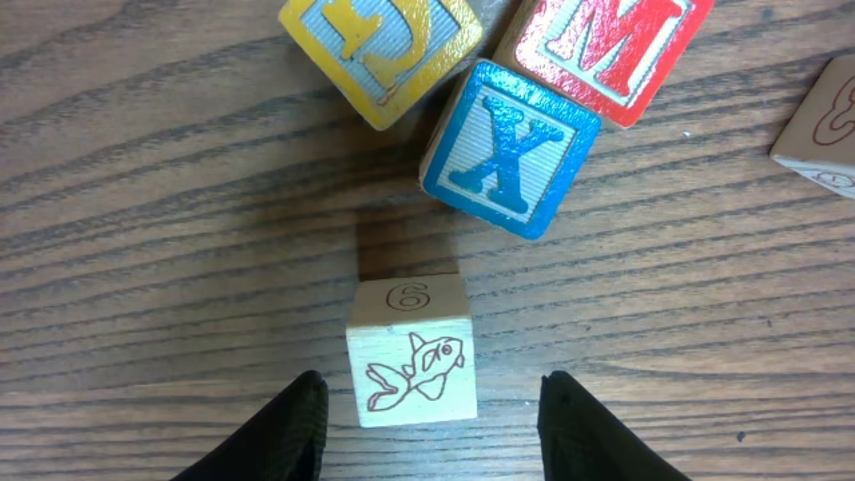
Relative to the gripper's current aim, how far over and up or down is the yellow-faced block? Answer in a sentence.
Answer:
To center the yellow-faced block on the tool axis, the gripper moves 0.3 in left and 2.7 in up.
Estimate the gripper-frame move that brings the fingertips to the dark drawing at (437, 354). Answer in a sentence.
Answer:
Your fingertips get to the dark drawing at (437, 354) if you move the hand 0.1 in right, 0.0 in up and 0.5 in forward.
Along the direction of approach, how far does the yellow-faced block lie ahead of the tips? Answer in a sentence.
Answer:
The approach-axis offset between the TCP and the yellow-faced block is 0.9 in.
